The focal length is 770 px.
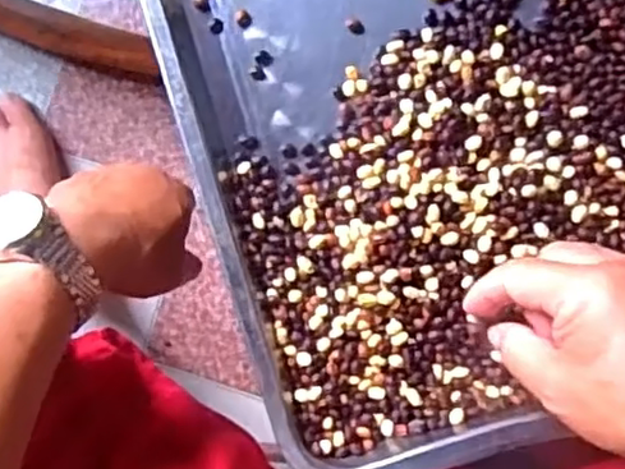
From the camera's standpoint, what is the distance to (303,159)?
444mm

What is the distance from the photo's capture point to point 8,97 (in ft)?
2.684

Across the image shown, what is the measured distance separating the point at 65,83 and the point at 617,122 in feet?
1.942

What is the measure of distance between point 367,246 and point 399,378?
7.6 cm

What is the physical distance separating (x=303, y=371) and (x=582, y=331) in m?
0.146

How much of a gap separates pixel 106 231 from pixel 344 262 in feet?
0.426

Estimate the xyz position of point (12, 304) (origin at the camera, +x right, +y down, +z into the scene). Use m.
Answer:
(-0.139, 0.032, 0.340)

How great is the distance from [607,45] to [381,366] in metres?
0.212

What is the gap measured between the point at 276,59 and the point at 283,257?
4.45 inches

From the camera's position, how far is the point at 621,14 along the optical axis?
44.8cm

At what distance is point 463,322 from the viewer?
439 millimetres

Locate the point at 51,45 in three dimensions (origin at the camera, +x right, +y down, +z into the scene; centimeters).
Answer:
(-28.1, -20.2, 80.5)

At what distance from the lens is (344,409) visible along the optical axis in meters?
0.432

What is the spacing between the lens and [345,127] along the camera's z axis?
0.441 m

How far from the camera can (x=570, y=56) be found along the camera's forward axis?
447 mm

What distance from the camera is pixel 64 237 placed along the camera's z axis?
1.202 ft

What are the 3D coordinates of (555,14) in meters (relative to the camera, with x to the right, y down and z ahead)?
(0.129, -0.119, 0.449)

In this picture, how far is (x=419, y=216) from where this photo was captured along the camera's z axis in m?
0.426
